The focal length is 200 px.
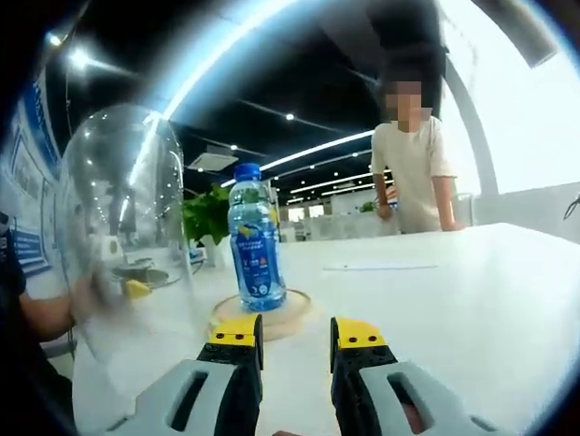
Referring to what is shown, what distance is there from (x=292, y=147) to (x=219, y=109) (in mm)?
1934

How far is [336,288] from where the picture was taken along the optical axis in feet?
1.149

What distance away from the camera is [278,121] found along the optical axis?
333.0 centimetres

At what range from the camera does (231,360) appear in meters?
0.060

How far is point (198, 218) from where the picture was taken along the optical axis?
0.650 meters

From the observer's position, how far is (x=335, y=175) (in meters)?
5.428

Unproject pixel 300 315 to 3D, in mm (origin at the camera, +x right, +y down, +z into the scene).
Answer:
(12, 123, 227)

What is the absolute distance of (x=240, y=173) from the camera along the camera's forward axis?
0.884 feet

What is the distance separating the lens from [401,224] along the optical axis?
3.476ft

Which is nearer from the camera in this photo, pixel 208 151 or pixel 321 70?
pixel 321 70

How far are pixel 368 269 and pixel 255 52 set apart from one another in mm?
2647

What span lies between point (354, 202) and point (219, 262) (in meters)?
5.071

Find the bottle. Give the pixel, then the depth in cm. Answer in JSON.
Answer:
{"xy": [255, 241], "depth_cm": 25.2}

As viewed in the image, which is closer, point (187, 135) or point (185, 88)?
point (185, 88)

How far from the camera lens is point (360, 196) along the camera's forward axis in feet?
17.299

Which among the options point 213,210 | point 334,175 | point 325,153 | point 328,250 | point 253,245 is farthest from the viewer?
point 334,175

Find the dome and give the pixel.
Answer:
(121, 225)

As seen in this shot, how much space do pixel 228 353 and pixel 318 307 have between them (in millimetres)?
240

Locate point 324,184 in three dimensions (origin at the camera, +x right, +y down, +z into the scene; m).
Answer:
(0.971, -0.937, 5.472)

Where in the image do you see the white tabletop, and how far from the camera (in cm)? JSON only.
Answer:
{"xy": [458, 290], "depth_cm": 19.9}
